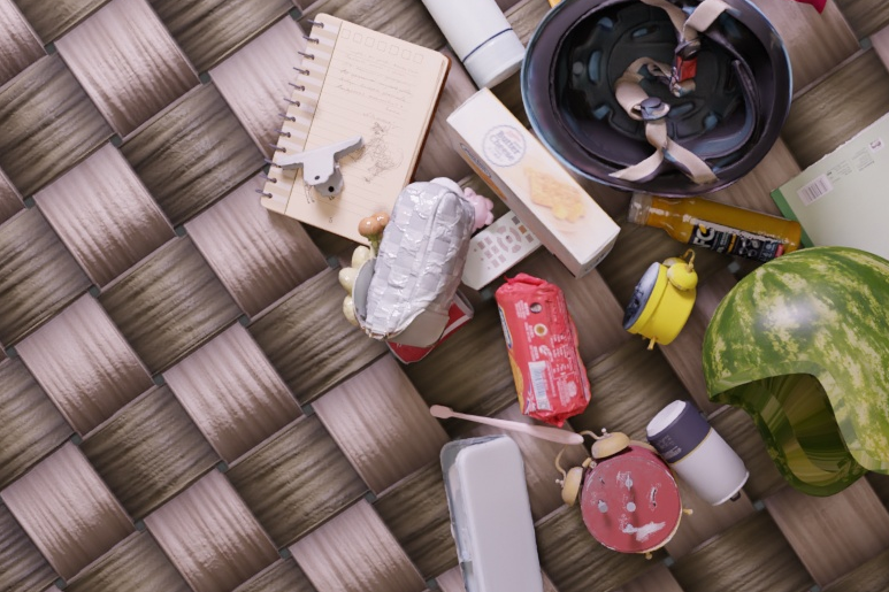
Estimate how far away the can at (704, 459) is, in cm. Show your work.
Opposite edges: (660, 410), (737, 497)
True span parallel to the image plane ≈ 13.1 cm
Span in the image = √((737 - 660)² + (497 - 410)²) = 116 px
Focal length ≈ 1060 px
Distance from the camera = focal length × true span / span in the image = 1060 × 13.1 / 116 = 119.7 cm
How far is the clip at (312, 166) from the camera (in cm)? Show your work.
Opposite edges: (272, 165), (362, 146)
True span parallel to the image plane ≈ 10.0 cm
Span in the image = √((362 - 272)² + (165 - 146)²) = 92 px
Distance from the camera = focal length × true span / span in the image = 1060 × 10.0 / 92 = 115.2 cm
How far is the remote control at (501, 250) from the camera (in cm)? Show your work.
Opposite edges: (462, 282), (531, 231)
True span parallel to the image plane ≈ 9.6 cm
Span in the image = √((531 - 462)² + (282 - 231)²) = 86 px
Distance from the camera = focal length × true span / span in the image = 1060 × 9.6 / 86 = 118.3 cm
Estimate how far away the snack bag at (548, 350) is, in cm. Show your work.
Opposite edges: (523, 273), (561, 426)
True span parallel to the image plane ≈ 17.6 cm
Span in the image = √((561 - 523)² + (426 - 273)²) = 158 px
Distance from the camera = focal length × true span / span in the image = 1060 × 17.6 / 158 = 118.1 cm
